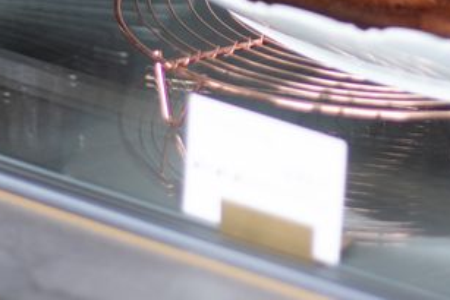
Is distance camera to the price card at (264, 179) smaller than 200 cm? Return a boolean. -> true
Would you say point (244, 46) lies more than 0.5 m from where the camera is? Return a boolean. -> true
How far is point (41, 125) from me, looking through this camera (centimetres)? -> about 110.6 cm
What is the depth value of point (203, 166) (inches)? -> about 40.1 in
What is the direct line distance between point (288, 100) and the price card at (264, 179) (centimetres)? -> about 7.2 cm
